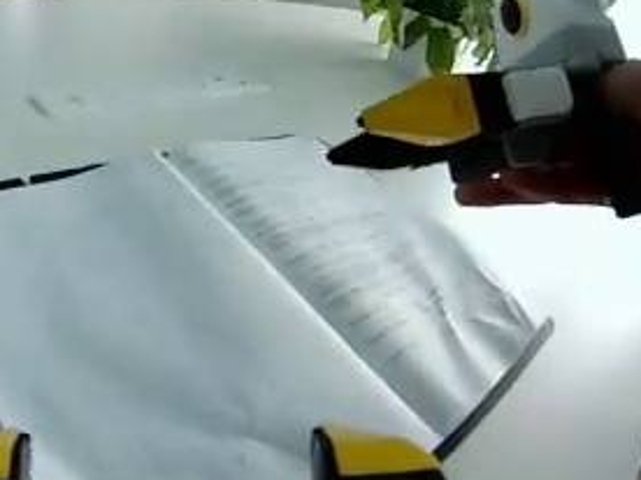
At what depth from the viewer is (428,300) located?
33.3 centimetres

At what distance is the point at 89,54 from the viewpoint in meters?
0.56

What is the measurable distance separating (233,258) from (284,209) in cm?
7.5

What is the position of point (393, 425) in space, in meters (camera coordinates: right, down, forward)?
(0.043, 0.095, 0.242)

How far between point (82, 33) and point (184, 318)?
593 millimetres

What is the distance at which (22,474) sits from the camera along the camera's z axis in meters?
0.08

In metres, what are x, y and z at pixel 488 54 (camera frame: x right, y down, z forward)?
(0.366, -0.360, 0.915)

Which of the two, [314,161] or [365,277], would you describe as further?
[314,161]

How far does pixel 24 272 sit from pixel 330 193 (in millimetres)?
253

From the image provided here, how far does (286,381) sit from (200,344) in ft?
0.16

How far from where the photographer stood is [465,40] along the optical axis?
834 millimetres

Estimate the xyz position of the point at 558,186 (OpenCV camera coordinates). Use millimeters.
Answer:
(130, -25, 239)

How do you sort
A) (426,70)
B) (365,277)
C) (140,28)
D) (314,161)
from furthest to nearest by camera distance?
1. (426,70)
2. (140,28)
3. (314,161)
4. (365,277)

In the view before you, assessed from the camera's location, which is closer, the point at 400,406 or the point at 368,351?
the point at 400,406

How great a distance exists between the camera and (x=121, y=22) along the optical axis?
0.73 m

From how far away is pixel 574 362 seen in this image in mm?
349

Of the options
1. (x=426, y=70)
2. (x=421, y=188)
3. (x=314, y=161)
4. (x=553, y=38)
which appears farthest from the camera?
(x=426, y=70)

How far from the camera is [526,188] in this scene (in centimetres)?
24.3

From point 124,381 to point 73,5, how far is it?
846 mm

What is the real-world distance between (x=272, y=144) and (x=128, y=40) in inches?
14.38

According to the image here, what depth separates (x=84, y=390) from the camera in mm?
202

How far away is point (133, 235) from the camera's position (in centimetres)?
29.6
